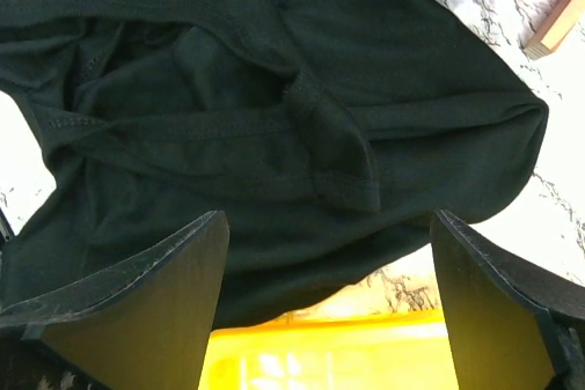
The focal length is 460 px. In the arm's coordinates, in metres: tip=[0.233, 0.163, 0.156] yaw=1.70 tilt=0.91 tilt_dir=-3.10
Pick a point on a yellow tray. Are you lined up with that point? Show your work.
Yellow tray: at (372, 374)
Where the gripper would land if lowered vertically: (316, 205)
Offset right in the picture: about 0.036 m
Offset up in the picture: about -0.113 m
Picture right, in the arm's axes = (cos(yaw), sin(yaw)) = (cos(1.70), sin(1.70)) = (-0.129, 0.992)
Picture up, in the arm's axes = (-sin(yaw), cos(yaw)) = (-0.992, -0.129)
Move = offset right * picture right + offset up * picture up = 0.036 * (-0.129, 0.992) + (-0.113) * (-0.992, -0.129) = (0.107, 0.050) m
Target = tip + move = (0.233, 0.163) + (0.107, 0.050) = (0.340, 0.213) m
Length of the move = sqrt(0.107^2 + 0.050^2) = 0.118 m
Lined up (within 0.02 m)? 0.118 >= 0.02, so no
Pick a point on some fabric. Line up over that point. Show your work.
Fabric: at (246, 67)
Where the gripper would land if lowered vertically: (316, 205)
Offset right in the picture: about -0.035 m
Offset up in the picture: about 0.071 m
Picture right, in the arm's axes = (cos(yaw), sin(yaw)) = (cos(1.70), sin(1.70)) = (-0.129, 0.992)
Picture up, in the arm's axes = (-sin(yaw), cos(yaw)) = (-0.992, -0.129)
Move = offset right * picture right + offset up * picture up = -0.035 * (-0.129, 0.992) + 0.071 * (-0.992, -0.129) = (-0.066, -0.044) m
Target = tip + move = (0.233, 0.163) + (-0.066, -0.044) = (0.167, 0.119) m
Length of the move = sqrt((-0.066)^2 + (-0.044)^2) = 0.079 m
Lined up already (within 0.02 m)? 0.079 >= 0.02, so no
